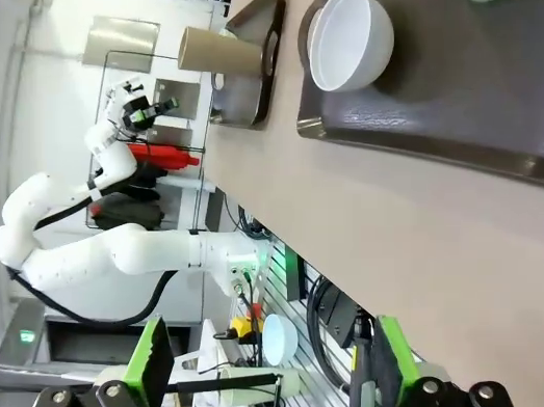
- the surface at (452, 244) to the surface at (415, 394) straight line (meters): 0.22
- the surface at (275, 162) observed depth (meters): 0.63
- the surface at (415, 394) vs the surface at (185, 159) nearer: surface at (415, 394)
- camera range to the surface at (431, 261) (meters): 0.30
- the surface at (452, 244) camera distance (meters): 0.28
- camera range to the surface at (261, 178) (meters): 0.68
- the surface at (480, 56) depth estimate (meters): 0.25
